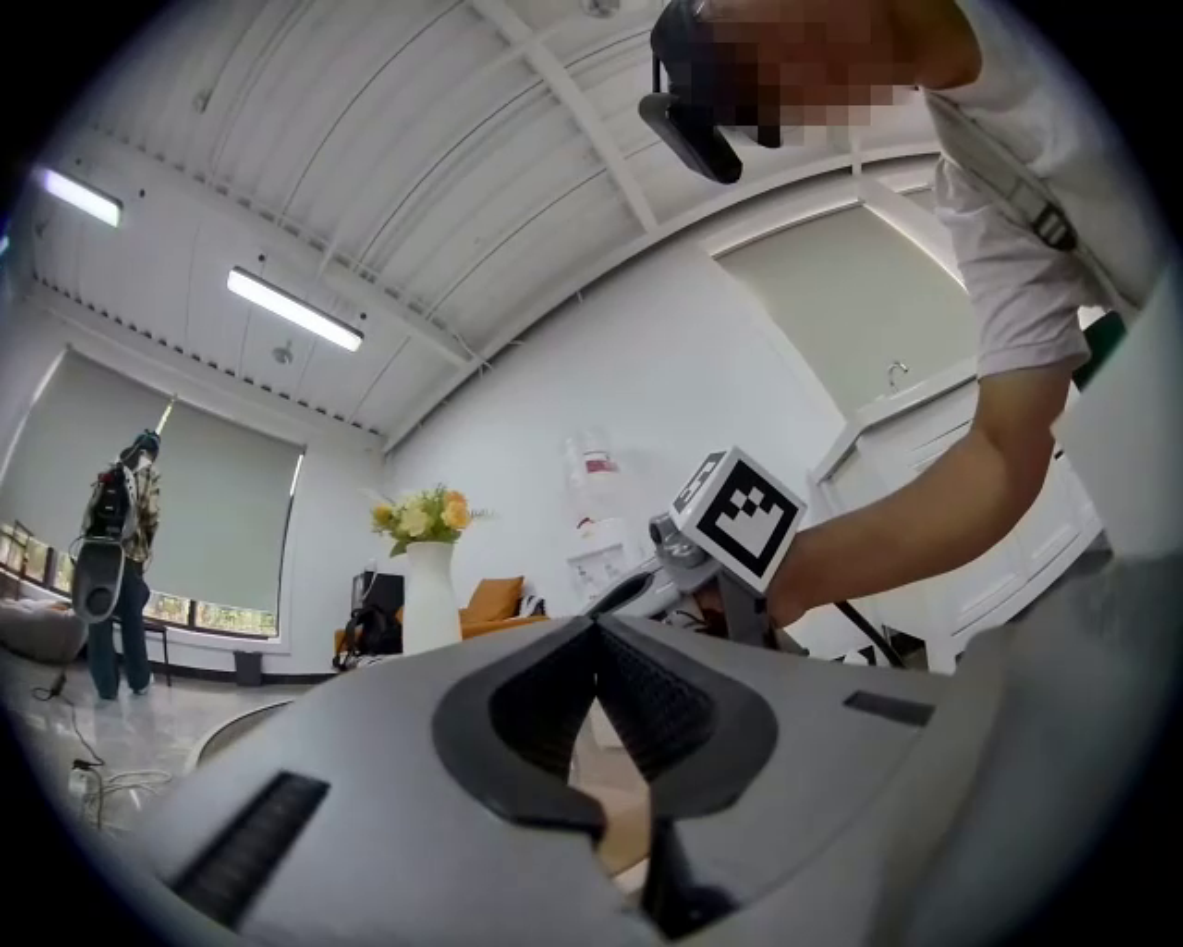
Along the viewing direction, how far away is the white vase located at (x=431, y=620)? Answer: 35.6 cm.
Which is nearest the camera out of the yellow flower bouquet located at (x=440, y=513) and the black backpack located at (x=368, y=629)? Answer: The yellow flower bouquet.
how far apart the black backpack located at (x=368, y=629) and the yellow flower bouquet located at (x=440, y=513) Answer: 190.4 cm.
